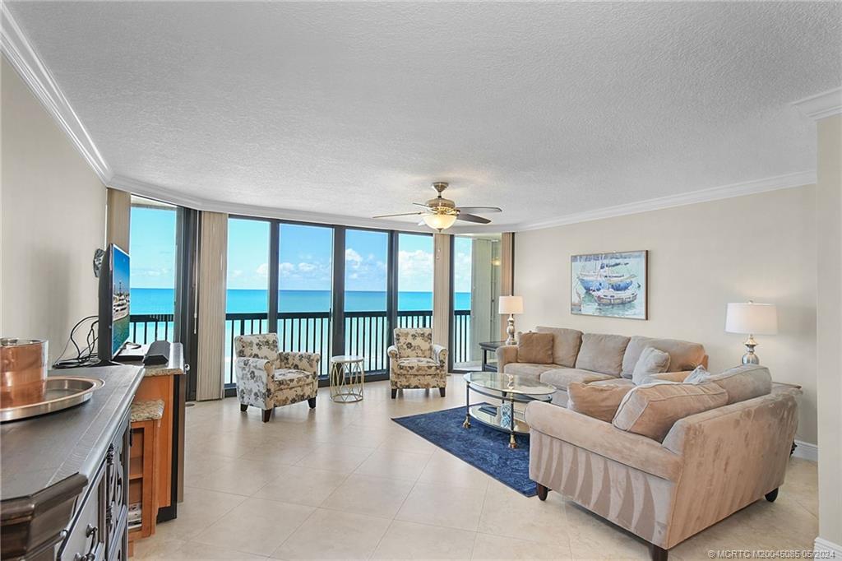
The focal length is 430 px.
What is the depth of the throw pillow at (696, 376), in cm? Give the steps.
Edges: (685, 383), (706, 369)
Real size ≈ 17.6 cm
Size in pixels = √((706 - 685)² + (383 - 369)²) = 25 px
Depth = focal length · real size / size in pixels = 430 · 17.6 / 25 = 302.7 cm
